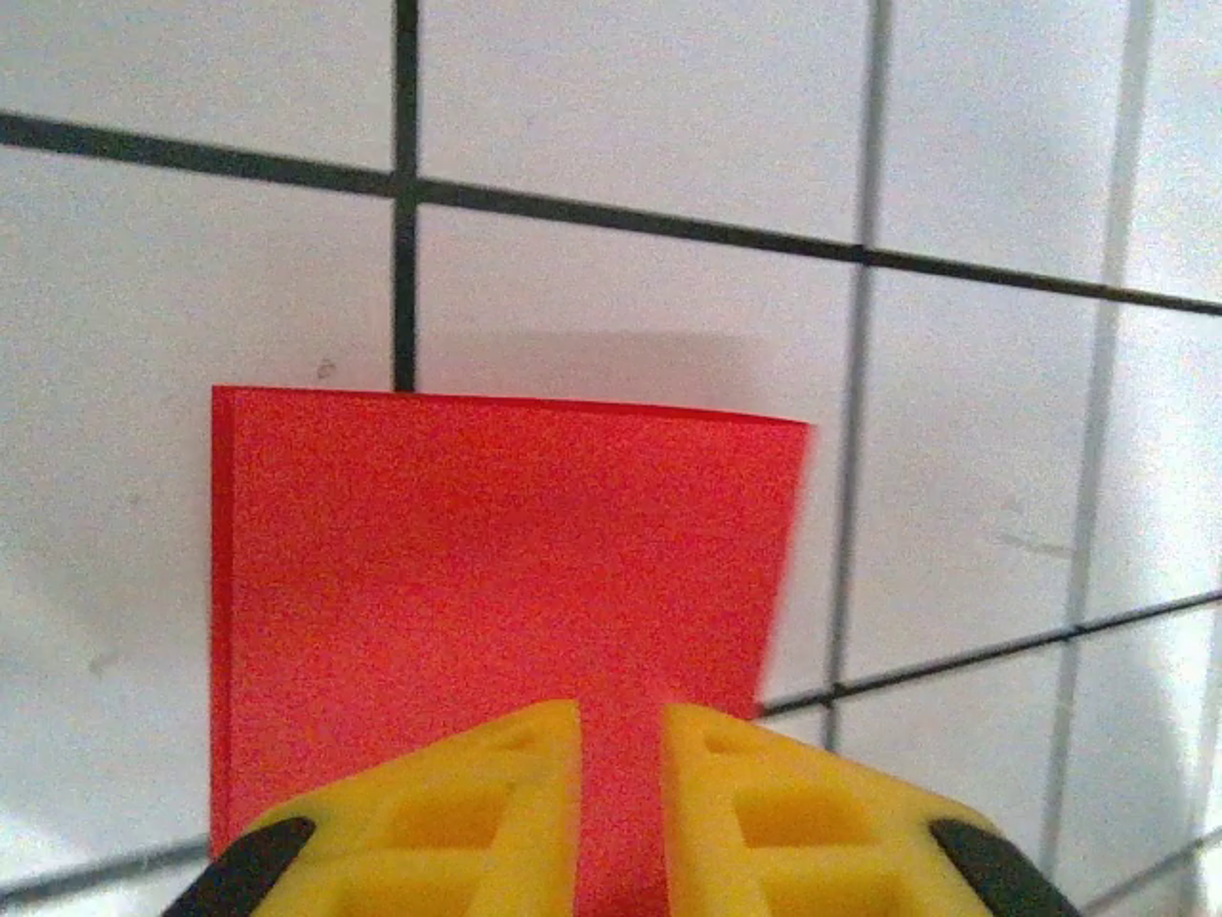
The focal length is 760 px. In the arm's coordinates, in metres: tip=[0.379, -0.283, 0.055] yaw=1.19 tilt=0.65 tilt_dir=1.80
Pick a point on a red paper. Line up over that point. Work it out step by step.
Red paper: at (434, 564)
Going straight down, the gripper lands at: (496, 645)
Error right in the image ≈ -0.010 m
Error up in the image ≈ 0.015 m
Image right, in the arm's axes = (cos(yaw), sin(yaw)) = (cos(1.19), sin(1.19)) = (0.372, 0.928)
Image up, in the arm's axes = (-sin(yaw), cos(yaw)) = (-0.928, 0.372)
Move = error right · image right + error up · image up = -0.010 · (0.372, 0.928) + 0.015 · (-0.928, 0.372) = (-0.018, -0.004) m
Goal = tip + move = (0.379, -0.283) + (-0.018, -0.004) = (0.361, -0.287) m
Length of the move = √((-0.018)² + (-0.004)²) = 0.018 m
Lined up before the move (within 0.02 m)? 0.018 < 0.02, so yes
